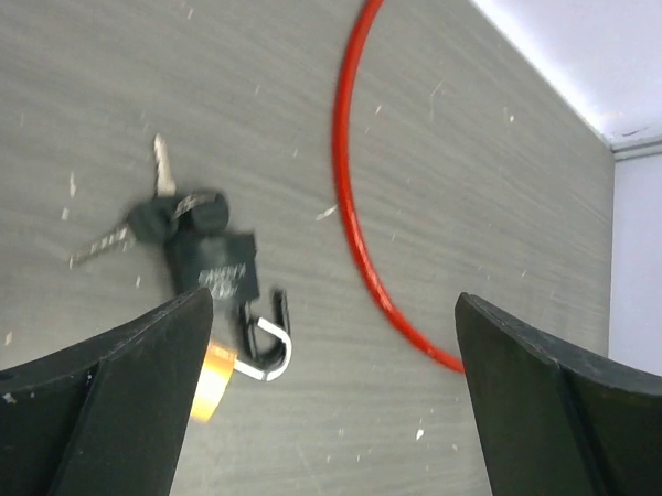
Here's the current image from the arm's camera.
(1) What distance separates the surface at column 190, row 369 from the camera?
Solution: 5.0 inches
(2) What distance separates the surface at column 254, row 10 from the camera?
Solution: 13.1 inches
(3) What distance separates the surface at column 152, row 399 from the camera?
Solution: 4.0 inches
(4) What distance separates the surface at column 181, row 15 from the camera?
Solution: 11.7 inches
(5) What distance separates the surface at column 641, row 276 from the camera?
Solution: 31.0 inches
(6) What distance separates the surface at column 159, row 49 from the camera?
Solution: 11.2 inches
